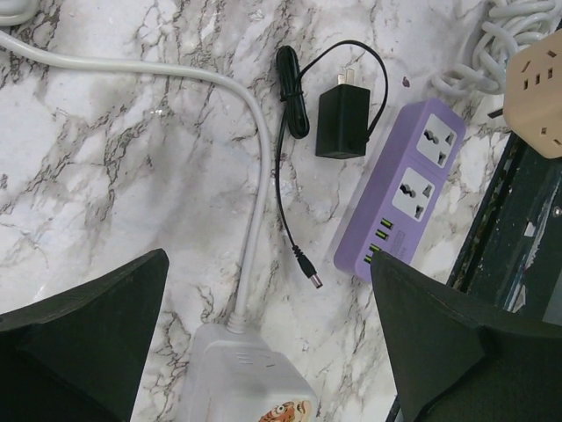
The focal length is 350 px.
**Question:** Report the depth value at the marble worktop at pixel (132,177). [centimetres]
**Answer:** 22.4 cm.

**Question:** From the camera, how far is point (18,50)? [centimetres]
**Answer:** Its depth is about 18.7 cm.

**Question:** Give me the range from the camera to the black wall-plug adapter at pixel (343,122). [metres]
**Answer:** The camera is 0.243 m from the black wall-plug adapter at pixel (343,122).

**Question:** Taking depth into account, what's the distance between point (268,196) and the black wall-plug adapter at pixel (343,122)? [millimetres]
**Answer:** Around 76 mm, point to point.

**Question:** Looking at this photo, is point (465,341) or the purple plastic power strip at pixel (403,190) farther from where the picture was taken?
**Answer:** That would be the purple plastic power strip at pixel (403,190).

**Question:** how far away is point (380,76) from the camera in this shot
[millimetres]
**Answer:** The camera is 292 mm from point (380,76).

